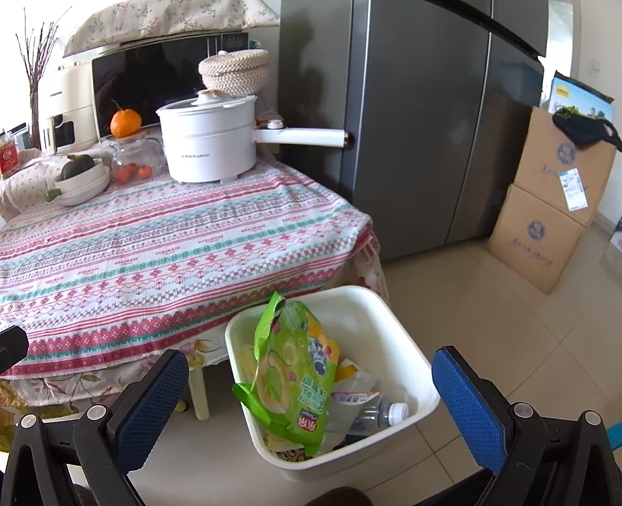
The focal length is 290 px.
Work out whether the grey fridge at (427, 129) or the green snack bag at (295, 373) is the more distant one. the grey fridge
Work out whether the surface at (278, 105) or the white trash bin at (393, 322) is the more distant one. the surface at (278, 105)
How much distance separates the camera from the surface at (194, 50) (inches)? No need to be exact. 23 inches
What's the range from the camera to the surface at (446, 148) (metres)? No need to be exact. 0.70 metres
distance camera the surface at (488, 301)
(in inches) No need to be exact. 32 inches
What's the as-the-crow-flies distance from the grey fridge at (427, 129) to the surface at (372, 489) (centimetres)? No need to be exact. 81 centimetres
